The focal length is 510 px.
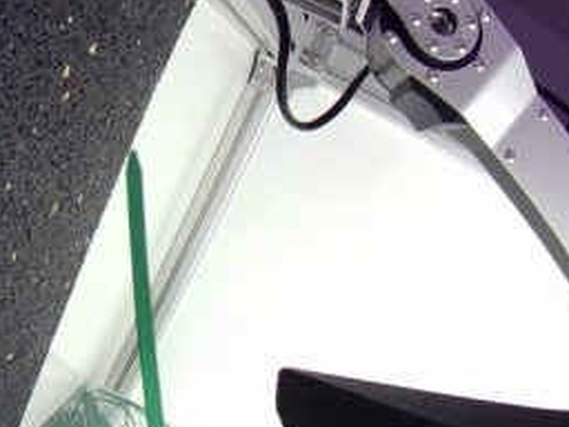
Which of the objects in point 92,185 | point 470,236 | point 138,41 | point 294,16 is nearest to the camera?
point 138,41

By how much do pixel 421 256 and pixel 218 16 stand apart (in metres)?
0.438

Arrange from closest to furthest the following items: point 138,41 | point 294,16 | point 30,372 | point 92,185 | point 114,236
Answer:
1. point 138,41
2. point 92,185
3. point 30,372
4. point 114,236
5. point 294,16

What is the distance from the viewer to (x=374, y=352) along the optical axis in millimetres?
706

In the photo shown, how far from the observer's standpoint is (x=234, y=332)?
717 mm

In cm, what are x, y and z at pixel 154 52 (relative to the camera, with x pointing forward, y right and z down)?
(24.8, -6.4, -8.5)

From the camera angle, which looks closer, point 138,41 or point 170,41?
point 138,41

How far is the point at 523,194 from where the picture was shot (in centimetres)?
23.6

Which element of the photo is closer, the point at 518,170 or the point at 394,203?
the point at 518,170

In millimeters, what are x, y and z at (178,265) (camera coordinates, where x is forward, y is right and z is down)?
(668, -141, 70)

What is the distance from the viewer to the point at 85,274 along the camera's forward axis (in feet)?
1.177

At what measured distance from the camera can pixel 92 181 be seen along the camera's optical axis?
0.253 metres

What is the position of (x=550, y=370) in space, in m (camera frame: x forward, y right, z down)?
(0.687, 0.431, 0.224)

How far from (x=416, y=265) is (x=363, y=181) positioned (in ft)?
0.447

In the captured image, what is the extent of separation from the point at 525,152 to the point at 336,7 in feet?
0.376

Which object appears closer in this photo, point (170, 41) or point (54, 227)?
point (54, 227)

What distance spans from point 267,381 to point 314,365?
7.5 cm

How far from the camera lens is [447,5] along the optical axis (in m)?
0.214

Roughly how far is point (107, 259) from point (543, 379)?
2.199 feet

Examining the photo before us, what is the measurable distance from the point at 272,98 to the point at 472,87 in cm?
41.8

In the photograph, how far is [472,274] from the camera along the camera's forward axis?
2.216 feet

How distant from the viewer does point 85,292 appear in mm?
376

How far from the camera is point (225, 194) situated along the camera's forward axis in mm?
645
